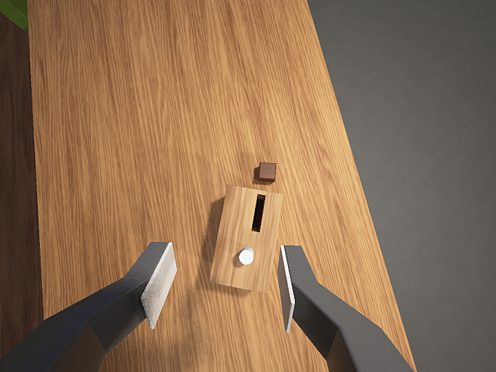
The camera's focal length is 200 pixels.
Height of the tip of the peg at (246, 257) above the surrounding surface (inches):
1 inch
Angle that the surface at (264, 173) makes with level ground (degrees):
0°
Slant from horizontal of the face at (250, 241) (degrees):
0°
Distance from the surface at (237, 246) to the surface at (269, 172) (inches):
5 inches
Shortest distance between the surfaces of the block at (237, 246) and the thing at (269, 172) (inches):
1 inch
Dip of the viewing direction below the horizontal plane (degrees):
81°
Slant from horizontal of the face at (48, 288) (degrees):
0°
